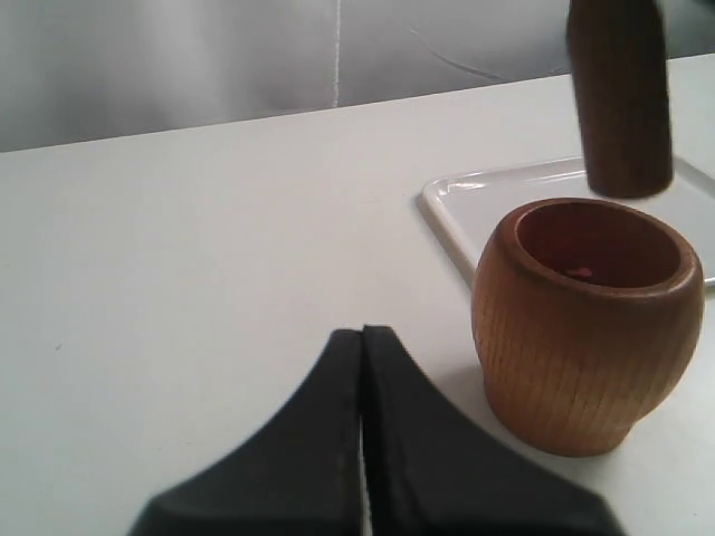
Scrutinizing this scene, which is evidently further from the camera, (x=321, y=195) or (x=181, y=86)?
(x=181, y=86)

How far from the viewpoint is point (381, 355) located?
0.102m

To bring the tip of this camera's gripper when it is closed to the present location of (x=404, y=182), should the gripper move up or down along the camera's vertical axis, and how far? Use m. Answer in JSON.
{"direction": "up", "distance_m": 0.088}

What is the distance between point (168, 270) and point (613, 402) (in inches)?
13.17

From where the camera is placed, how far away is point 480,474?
6.3cm

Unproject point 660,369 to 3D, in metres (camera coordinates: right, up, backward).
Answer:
(0.128, -0.053, -0.232)

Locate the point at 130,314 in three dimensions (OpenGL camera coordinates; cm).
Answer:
(-16.9, -5.3, -41.6)

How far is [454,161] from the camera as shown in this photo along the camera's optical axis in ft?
1.728

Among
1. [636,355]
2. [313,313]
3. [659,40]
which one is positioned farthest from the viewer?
[313,313]

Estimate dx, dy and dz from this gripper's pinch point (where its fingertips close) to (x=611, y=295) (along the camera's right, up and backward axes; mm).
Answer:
(98, 11, -97)

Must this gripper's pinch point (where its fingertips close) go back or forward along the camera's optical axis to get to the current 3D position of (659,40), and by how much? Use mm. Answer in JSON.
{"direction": "forward", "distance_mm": 31}

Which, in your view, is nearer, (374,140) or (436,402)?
(436,402)

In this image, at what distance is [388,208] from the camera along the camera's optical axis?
47.5cm

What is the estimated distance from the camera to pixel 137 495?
32.0 centimetres

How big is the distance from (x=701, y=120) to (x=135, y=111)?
0.624 meters

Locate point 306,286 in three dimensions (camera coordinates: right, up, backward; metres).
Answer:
(-0.036, -0.032, -0.409)

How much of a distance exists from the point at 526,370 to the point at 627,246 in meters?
0.082

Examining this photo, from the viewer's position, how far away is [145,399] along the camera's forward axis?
358 millimetres

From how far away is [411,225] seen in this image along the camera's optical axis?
452 millimetres

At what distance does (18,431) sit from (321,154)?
34.5 cm

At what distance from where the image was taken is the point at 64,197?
0.542m

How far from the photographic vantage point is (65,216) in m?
0.519

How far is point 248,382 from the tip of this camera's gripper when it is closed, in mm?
249

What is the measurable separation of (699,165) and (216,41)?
0.505 metres

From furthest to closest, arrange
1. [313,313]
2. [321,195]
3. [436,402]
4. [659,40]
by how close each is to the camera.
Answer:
[321,195] → [313,313] → [659,40] → [436,402]

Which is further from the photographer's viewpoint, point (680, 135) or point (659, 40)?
point (680, 135)

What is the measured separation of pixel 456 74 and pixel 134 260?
0.470m
